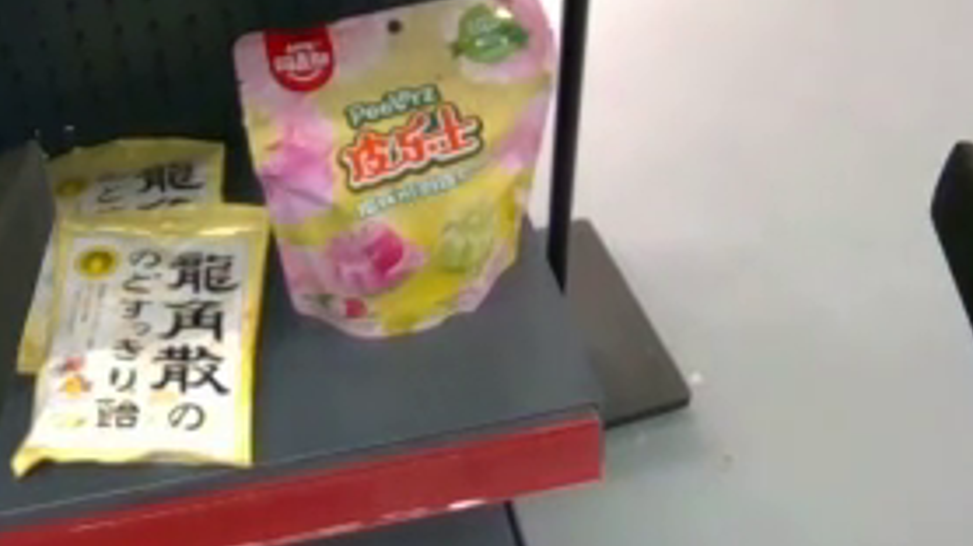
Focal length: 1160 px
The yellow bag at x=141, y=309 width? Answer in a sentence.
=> The true width of the yellow bag at x=141, y=309 is 117 millimetres.
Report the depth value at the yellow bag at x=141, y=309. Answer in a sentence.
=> The photo places the yellow bag at x=141, y=309 at a depth of 693 millimetres.
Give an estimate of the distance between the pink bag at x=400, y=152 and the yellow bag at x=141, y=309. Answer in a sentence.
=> The segment joining the pink bag at x=400, y=152 and the yellow bag at x=141, y=309 has a length of 190 millimetres.
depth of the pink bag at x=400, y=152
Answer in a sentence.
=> The distance from the camera to the pink bag at x=400, y=152 is 631 millimetres.
